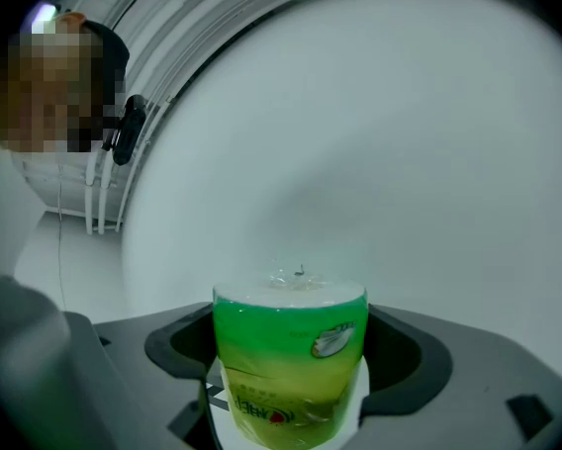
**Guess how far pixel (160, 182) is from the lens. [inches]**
Depth: 22.1 in.

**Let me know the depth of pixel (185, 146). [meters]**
0.453 m.

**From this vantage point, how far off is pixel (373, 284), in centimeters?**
Around 13.9 cm.

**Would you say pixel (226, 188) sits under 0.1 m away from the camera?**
No.

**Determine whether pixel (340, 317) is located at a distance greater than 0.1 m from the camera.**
No.

